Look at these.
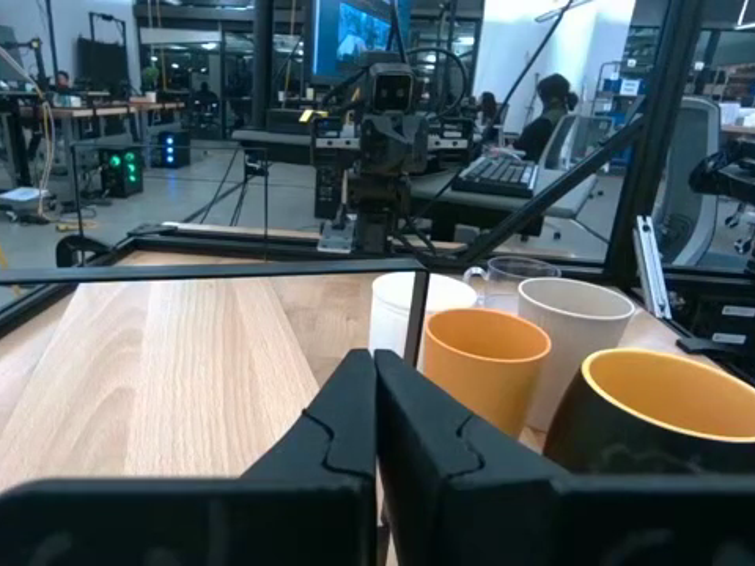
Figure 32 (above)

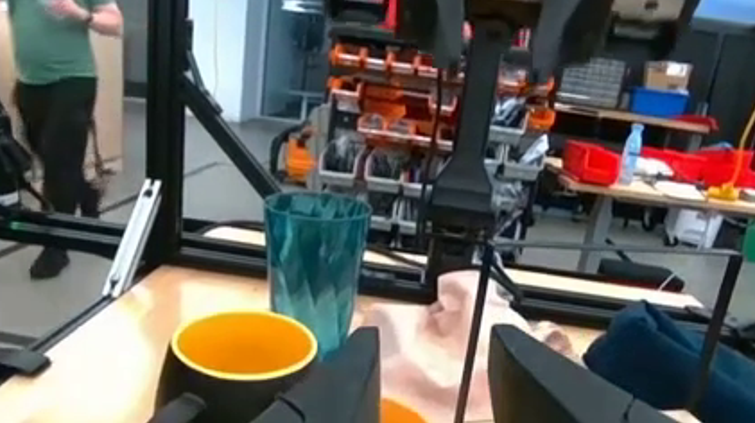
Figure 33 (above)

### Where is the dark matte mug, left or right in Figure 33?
left

